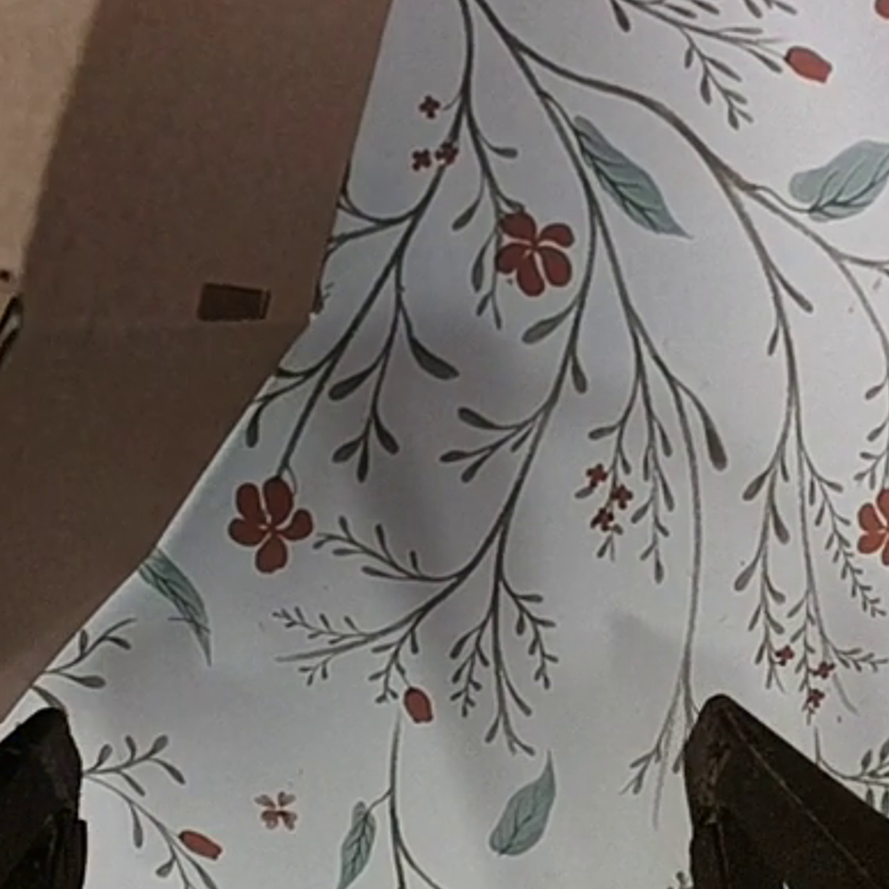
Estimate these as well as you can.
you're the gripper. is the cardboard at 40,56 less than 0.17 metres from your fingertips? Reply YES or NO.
YES
